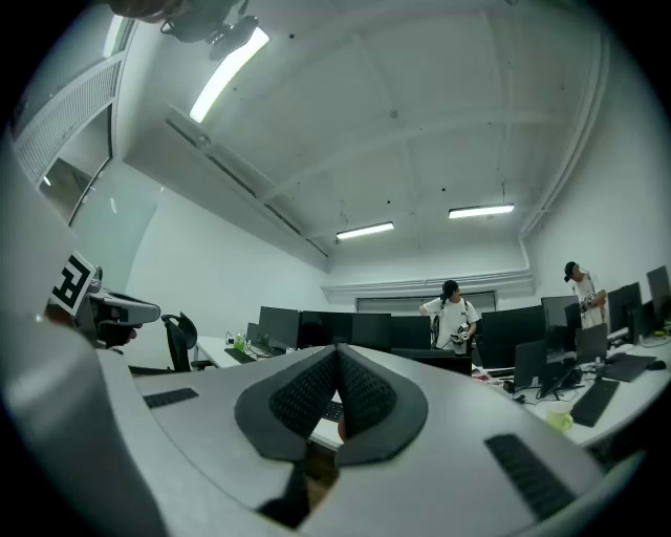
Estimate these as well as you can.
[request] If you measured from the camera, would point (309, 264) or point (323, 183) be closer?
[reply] point (323, 183)
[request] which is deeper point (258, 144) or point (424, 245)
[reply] point (424, 245)
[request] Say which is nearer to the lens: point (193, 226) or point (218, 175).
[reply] point (193, 226)
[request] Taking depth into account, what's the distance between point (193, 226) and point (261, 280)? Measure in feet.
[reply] 4.9
